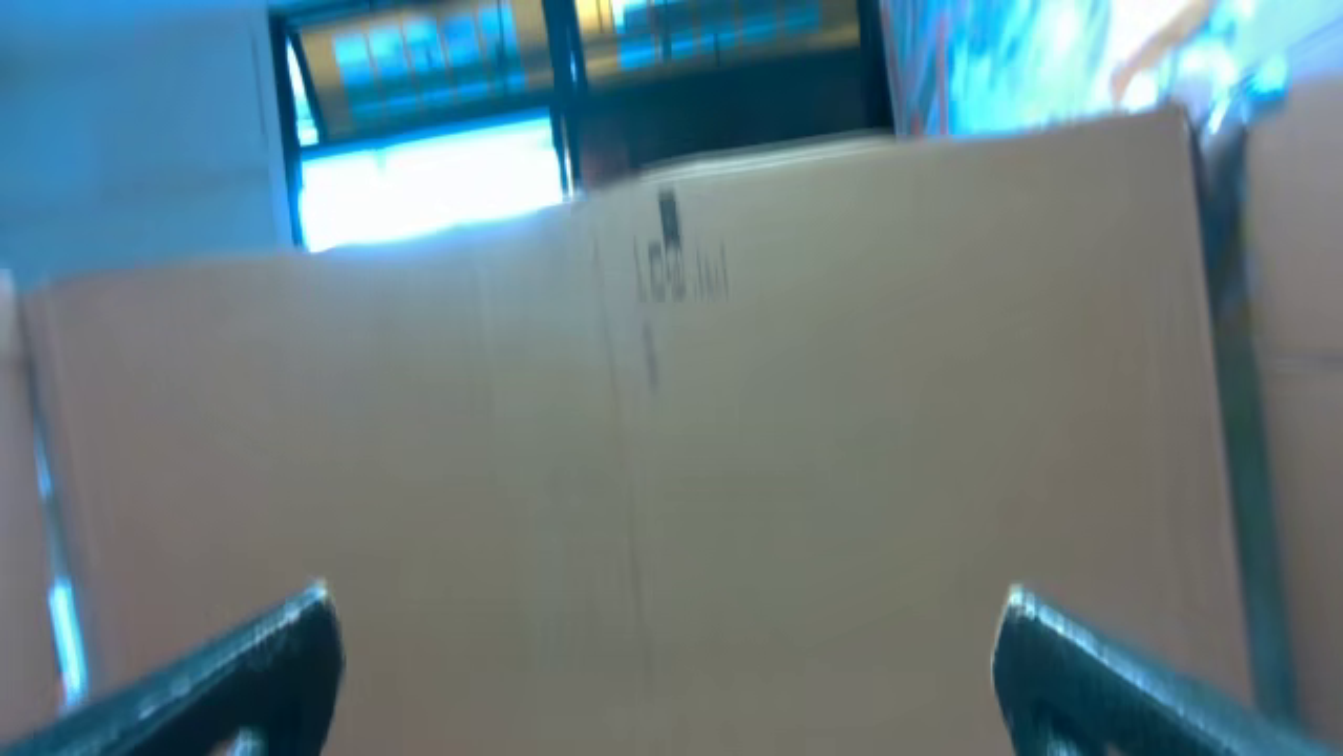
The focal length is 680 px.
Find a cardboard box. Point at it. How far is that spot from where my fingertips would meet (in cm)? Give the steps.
Where the fingertips would meet: pixel (664, 625), depth ≈ 9.5 cm
Cardboard box: pixel (672, 379), depth ≈ 81.3 cm
Forward = object depth - fingertip depth = 81.3 - 9.5 = 71.8 cm
Right of the fingertips ≈ 0.9 cm
Down from the fingertips ≈ -3.0 cm
Straight-line distance = sqrt(forward^2 + right^2 + down^2) = sqrt(71.8^2 + 0.9^2 + (-3.0)^2) = 71.9 cm
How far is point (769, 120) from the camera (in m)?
2.70
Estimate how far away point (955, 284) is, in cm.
76.8
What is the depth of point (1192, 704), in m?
0.06
